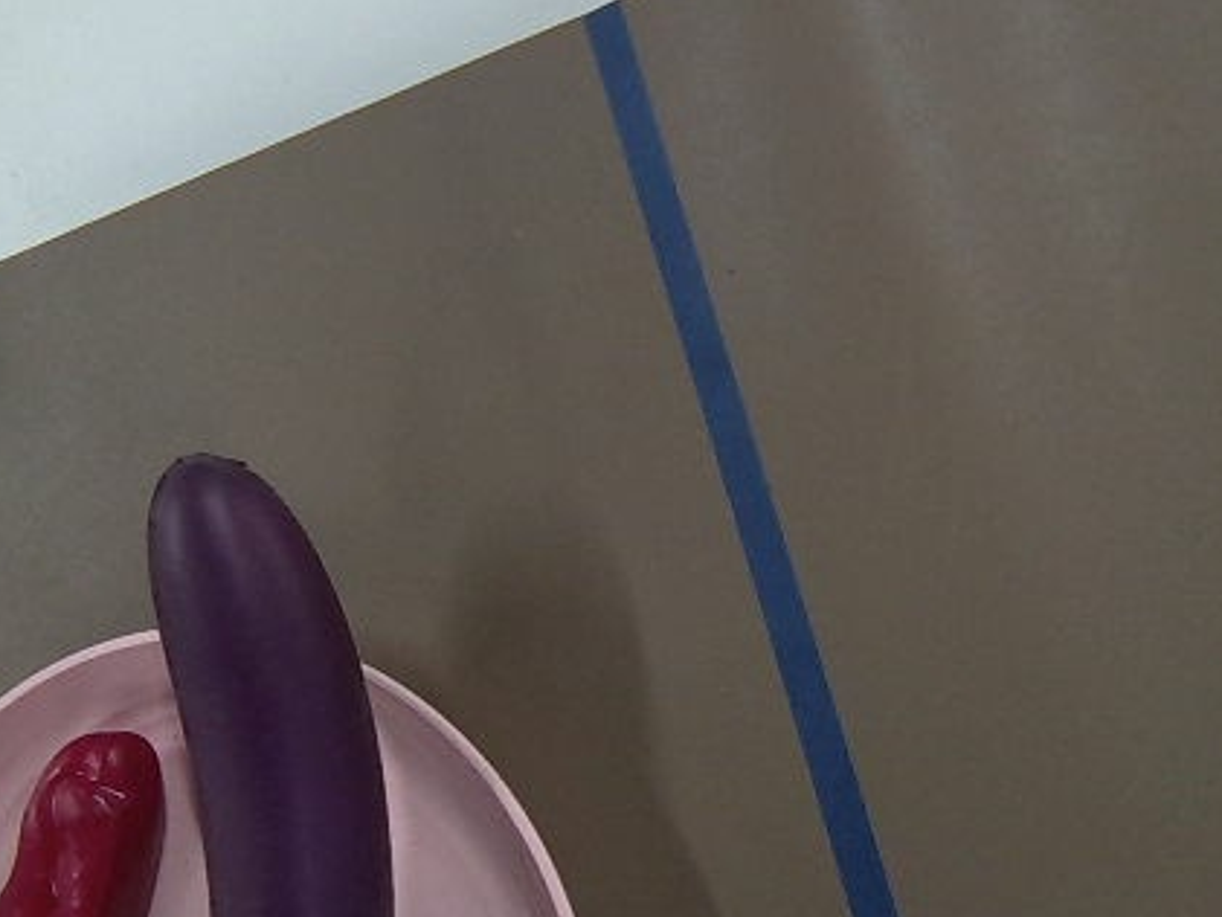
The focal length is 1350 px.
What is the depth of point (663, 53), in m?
0.34
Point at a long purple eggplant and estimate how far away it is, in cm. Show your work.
Pixel: (251, 622)
Endpoints: (207, 868), (387, 852)
Span in pixels = sqrt((387 - 207)**2 + (868 - 852)**2) = 181 px
Real span ~ 3.8 cm
Depth = focal length * real span / span in pixels = 1350 * 3.8 / 181 = 28.3 cm
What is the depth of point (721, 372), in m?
0.33
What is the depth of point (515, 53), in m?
0.35
